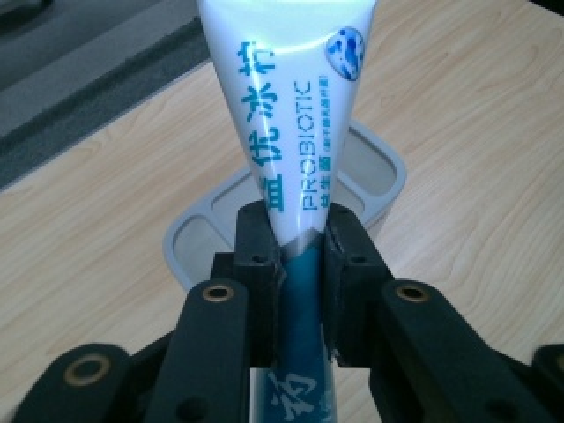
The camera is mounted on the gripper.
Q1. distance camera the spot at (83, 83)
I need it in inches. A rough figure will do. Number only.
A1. 50

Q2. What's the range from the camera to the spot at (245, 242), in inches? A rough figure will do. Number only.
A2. 3

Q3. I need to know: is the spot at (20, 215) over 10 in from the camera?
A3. yes

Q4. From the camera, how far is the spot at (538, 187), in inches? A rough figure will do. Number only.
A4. 14

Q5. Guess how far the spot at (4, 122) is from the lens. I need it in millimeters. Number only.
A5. 1191

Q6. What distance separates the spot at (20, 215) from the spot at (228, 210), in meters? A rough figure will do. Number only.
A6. 0.25

